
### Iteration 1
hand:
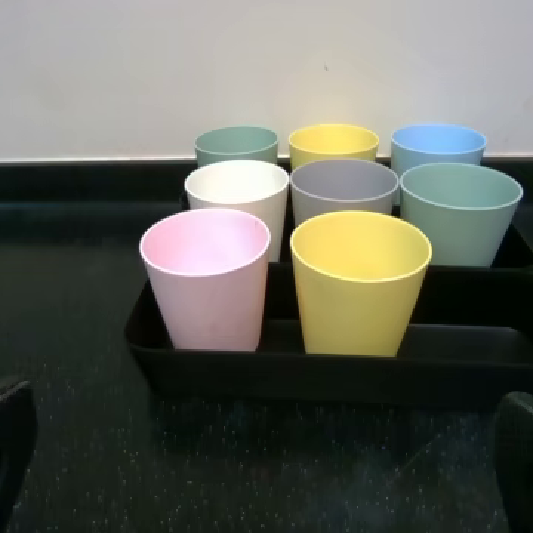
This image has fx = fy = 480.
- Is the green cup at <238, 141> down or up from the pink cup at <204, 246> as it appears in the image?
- Up
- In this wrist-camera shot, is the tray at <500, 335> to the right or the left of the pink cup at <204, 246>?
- Right
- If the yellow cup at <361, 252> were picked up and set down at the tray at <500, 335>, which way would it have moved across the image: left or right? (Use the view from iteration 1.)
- Right

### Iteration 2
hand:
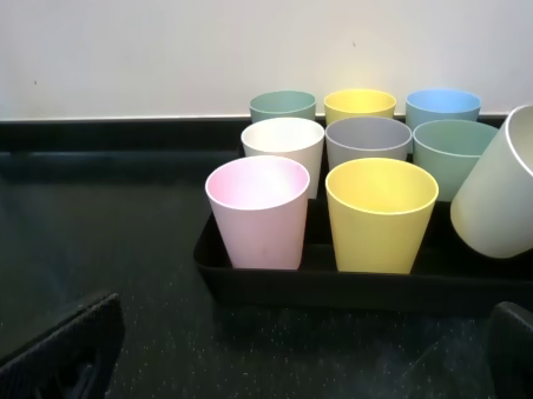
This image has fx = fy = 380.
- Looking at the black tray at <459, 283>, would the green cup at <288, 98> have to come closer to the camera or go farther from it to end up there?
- Closer
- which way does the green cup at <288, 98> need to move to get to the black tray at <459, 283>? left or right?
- Right
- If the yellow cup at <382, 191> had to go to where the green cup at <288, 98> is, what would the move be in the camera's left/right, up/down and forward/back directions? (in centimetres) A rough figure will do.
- Left by 7 centimetres / up by 11 centimetres / forward by 15 centimetres
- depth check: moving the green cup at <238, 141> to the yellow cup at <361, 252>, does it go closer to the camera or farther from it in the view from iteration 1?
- Closer
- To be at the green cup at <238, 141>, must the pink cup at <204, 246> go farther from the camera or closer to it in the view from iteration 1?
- Farther
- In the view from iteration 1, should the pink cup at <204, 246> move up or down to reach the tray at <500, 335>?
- Down
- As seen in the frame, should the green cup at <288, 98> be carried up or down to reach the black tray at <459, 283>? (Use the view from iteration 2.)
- Down
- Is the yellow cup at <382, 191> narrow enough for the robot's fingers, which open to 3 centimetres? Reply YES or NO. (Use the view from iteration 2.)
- NO
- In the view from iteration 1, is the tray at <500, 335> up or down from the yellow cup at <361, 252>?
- Down
